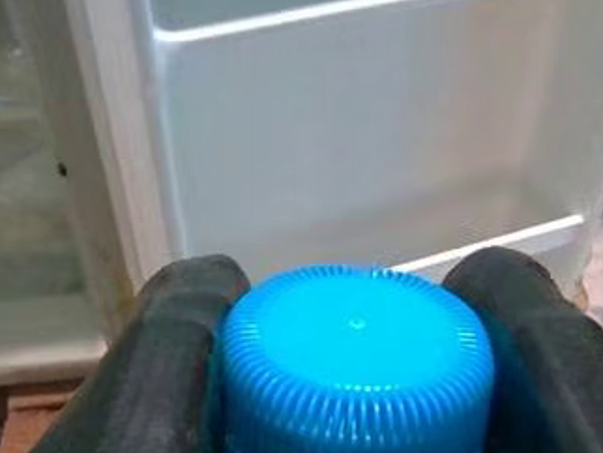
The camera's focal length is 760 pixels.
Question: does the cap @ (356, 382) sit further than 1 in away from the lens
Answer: Yes

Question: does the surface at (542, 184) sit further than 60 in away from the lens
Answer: No

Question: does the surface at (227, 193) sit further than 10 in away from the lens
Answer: Yes

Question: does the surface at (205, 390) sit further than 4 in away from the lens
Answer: No

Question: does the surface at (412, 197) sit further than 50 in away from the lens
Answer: No

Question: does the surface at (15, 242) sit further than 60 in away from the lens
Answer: No

